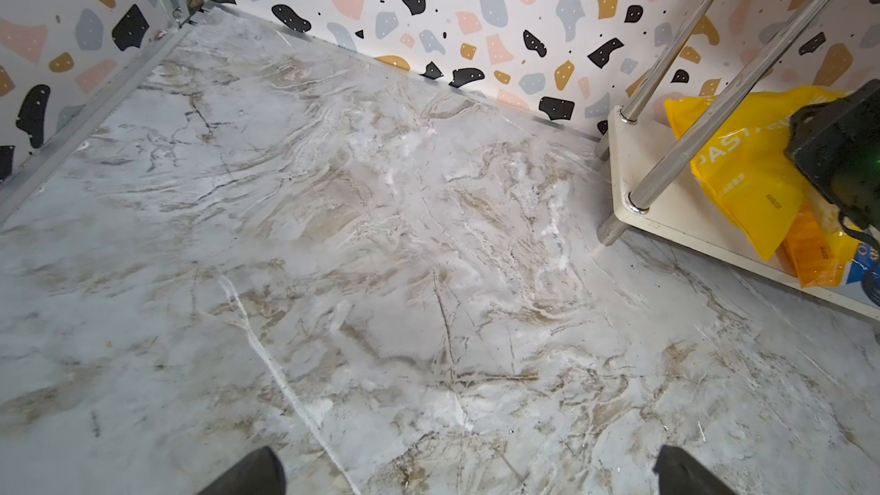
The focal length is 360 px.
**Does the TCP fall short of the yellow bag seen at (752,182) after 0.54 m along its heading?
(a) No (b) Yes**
a

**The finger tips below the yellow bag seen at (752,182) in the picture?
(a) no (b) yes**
b

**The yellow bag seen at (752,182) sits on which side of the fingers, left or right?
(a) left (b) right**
b

